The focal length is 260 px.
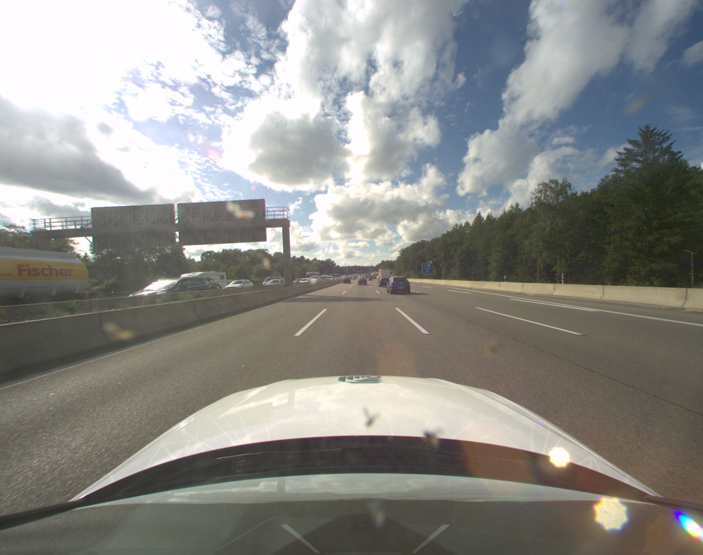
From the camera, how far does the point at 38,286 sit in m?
13.6

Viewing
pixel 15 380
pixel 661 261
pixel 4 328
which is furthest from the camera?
pixel 661 261

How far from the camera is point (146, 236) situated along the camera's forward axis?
1049 inches

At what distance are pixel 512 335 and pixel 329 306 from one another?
376 inches

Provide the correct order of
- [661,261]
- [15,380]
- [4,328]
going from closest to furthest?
[15,380] < [4,328] < [661,261]

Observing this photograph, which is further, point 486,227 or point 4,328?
point 486,227

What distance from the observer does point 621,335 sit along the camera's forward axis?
6325 millimetres

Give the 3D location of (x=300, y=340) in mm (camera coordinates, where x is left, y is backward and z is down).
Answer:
(1392, -6541, 1584)

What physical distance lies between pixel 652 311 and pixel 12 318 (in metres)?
18.9

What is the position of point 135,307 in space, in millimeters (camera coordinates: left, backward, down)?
(6138, -7304, 879)

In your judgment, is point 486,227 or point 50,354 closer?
point 50,354

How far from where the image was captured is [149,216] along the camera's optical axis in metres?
26.8

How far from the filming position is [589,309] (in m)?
10.9

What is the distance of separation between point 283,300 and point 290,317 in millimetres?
8107

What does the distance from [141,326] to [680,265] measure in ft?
187

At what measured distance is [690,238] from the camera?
36658mm

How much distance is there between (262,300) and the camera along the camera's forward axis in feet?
53.7

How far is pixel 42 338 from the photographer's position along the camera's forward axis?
16.8 feet

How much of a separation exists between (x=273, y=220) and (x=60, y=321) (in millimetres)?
20552

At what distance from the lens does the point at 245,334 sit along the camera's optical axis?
733cm

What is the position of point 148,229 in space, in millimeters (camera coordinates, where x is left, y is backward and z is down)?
(19919, -25175, -4375)

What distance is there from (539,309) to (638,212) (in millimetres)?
41283

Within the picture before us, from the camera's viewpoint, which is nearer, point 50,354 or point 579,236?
point 50,354
